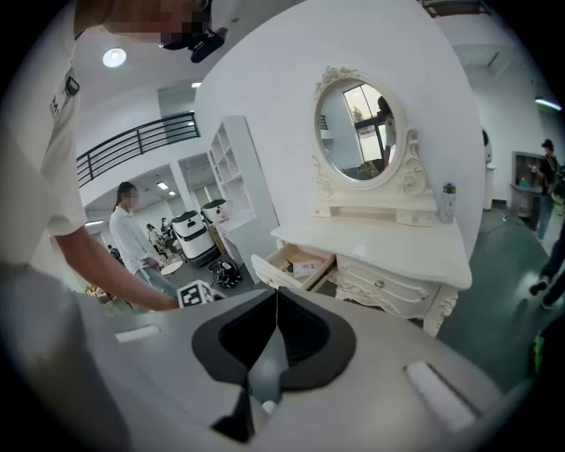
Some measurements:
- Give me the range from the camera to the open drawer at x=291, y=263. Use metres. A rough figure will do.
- Maybe 0.7 meters.
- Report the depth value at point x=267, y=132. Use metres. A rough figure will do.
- Depth: 1.1 meters.
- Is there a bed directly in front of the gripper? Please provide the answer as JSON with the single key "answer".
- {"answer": "no"}
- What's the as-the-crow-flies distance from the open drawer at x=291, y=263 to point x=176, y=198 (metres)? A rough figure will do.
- approx 3.8 meters
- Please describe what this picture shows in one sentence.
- A wide-angle view over dark gripper jaws shows an ornate white dressing table with a mirror and an open drawer, with several people and various equipment in the surrounding indoor space.
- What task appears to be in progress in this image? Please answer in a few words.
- Possibly opening or closing a drawer.
